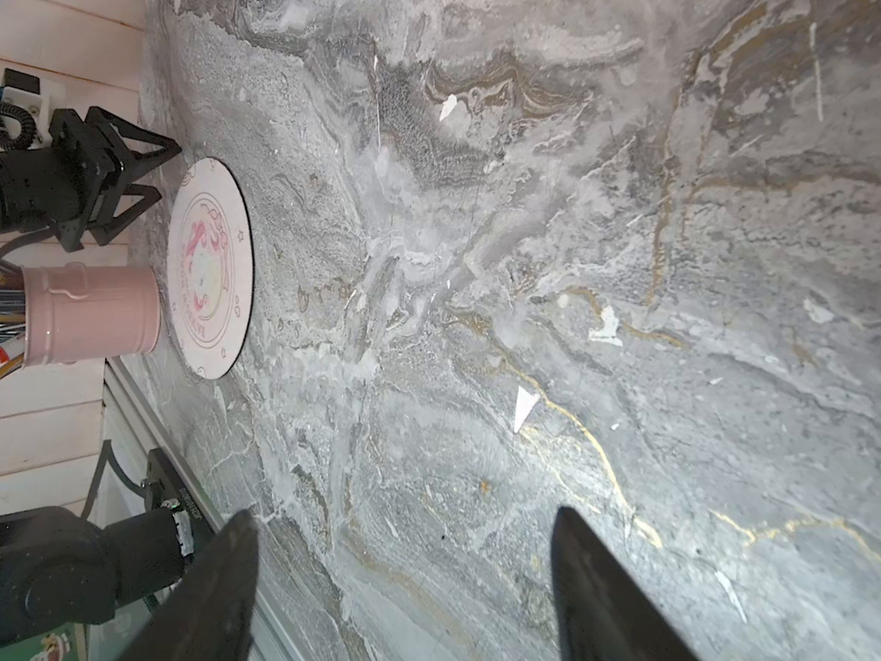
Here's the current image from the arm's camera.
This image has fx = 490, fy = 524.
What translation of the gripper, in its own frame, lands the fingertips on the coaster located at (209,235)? Left: 0.182 meters, down: 0.088 meters and forward: 0.332 meters.
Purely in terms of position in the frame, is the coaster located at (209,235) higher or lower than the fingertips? Higher.
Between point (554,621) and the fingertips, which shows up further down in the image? Point (554,621).
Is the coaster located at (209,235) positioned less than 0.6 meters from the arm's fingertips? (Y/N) Y.
